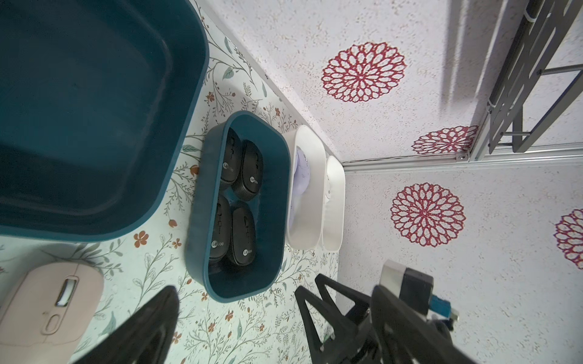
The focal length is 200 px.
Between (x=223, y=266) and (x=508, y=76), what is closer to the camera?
(x=223, y=266)

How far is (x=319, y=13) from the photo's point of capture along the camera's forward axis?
343 mm

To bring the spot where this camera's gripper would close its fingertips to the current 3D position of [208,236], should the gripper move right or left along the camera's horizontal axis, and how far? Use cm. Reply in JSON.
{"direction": "left", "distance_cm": 8.3}

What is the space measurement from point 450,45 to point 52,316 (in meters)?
0.619

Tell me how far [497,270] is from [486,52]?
1.923 ft

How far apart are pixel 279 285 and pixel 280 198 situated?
20.6 cm

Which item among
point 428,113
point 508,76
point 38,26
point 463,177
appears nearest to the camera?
point 38,26

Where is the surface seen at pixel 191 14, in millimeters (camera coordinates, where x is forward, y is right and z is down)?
(230, -97, -177)

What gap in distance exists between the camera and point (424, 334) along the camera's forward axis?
6.8 cm

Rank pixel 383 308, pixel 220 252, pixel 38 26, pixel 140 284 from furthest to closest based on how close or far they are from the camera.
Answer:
pixel 220 252 > pixel 140 284 > pixel 38 26 > pixel 383 308

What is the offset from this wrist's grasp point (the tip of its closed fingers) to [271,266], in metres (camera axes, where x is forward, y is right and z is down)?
(0.268, -0.011, 0.094)

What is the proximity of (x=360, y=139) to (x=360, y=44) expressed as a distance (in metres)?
0.363

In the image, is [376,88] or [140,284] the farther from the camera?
[376,88]

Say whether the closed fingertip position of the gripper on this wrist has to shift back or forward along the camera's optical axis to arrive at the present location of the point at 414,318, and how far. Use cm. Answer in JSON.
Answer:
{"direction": "back", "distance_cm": 2.1}

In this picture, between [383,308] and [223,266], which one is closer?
[383,308]

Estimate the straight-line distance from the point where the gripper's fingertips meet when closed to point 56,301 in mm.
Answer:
190

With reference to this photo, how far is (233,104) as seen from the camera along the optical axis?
363 mm

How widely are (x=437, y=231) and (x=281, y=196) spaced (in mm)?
638

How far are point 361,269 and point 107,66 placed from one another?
0.883 meters

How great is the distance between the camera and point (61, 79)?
187 millimetres

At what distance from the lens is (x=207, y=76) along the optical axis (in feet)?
1.053

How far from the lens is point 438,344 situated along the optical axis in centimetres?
6.3

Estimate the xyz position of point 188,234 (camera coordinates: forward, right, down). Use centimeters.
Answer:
(28.2, -12.3, 7.0)

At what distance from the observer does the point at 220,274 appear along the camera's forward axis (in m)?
0.318

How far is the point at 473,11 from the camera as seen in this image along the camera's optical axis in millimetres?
310

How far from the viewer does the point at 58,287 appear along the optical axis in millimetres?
163

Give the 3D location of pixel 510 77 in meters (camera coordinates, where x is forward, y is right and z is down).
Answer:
(0.343, 0.394, -0.163)
